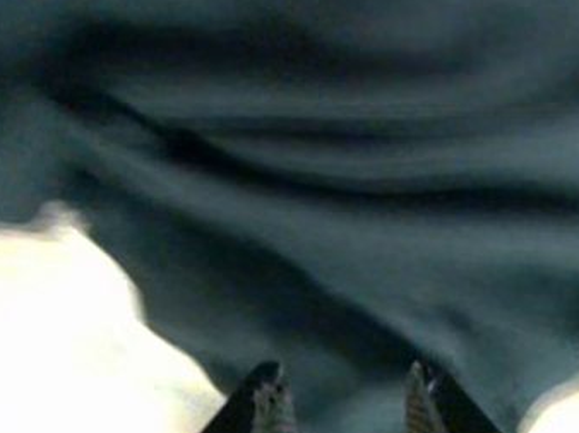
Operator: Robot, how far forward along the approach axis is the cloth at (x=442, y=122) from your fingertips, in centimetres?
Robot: 11.5 centimetres
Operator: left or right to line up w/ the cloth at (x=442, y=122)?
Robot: right
